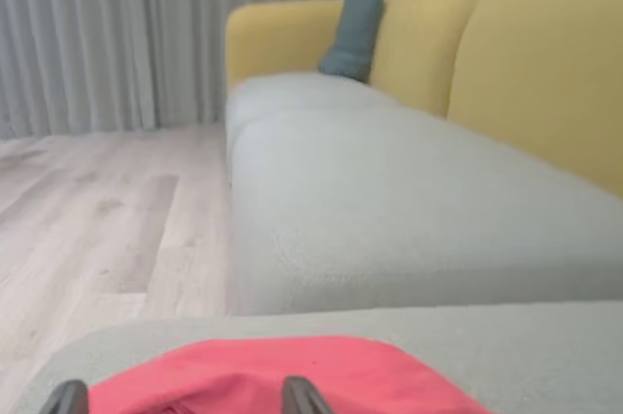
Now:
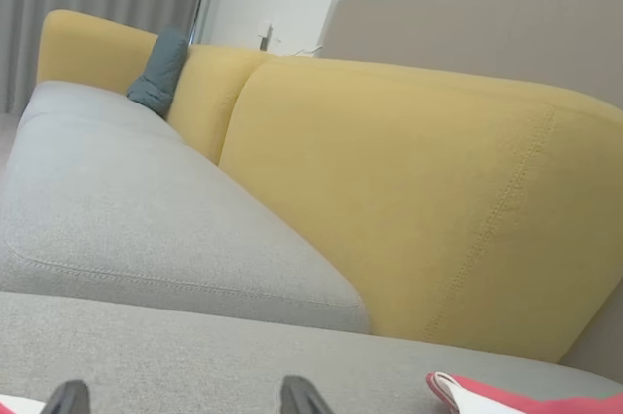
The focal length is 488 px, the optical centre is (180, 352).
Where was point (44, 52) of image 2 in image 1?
[231, 54]
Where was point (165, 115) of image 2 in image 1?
[368, 80]
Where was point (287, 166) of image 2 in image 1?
[549, 103]
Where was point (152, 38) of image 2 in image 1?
[338, 3]
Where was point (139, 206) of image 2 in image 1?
[404, 195]
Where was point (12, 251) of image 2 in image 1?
[299, 268]
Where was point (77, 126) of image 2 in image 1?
[296, 123]
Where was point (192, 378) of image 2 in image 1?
[577, 385]
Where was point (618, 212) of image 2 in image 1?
out of view
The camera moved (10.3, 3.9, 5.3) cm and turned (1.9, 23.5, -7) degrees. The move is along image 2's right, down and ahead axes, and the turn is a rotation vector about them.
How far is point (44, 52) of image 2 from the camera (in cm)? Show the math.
Match in image 1: (231, 54)
Lens distortion: too large to triangulate
Depth by eye ≈ 246.4 cm
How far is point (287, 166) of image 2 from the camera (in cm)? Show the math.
Match in image 1: (549, 103)
Lens distortion: too large to triangulate
Depth by eye ≈ 113.3 cm
